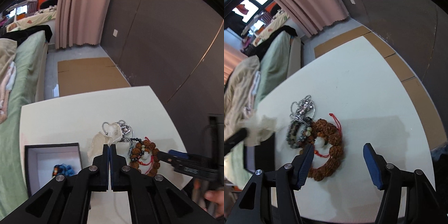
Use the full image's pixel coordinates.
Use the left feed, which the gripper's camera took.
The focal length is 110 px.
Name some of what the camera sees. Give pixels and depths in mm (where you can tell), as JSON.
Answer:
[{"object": "crumpled translucent plastic bag", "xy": [107, 137]}, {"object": "bed", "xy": [26, 72], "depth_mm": 336}, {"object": "worktop", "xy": [77, 118], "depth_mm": 252}, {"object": "open black box", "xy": [52, 155], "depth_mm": 187}]

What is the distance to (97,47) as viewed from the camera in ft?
4.849

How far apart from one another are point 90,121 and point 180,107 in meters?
0.615

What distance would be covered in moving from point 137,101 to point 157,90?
53.8cm

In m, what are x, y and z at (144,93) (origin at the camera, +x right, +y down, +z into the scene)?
(0.114, -0.065, 0.357)

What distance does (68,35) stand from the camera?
1101 mm

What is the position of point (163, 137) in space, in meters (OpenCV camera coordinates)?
(0.150, 0.073, 0.275)

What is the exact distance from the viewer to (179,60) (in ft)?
1.711

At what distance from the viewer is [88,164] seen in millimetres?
199

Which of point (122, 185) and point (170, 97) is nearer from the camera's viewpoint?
point (122, 185)

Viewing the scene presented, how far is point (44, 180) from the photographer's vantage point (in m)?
0.151

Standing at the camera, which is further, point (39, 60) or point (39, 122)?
point (39, 60)

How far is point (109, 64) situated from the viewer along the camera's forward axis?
1.234 meters

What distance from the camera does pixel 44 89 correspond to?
0.822m

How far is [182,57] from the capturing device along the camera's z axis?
0.488 m

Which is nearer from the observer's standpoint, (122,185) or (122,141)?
(122,185)

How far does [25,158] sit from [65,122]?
0.433ft

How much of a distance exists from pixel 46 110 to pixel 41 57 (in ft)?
2.442
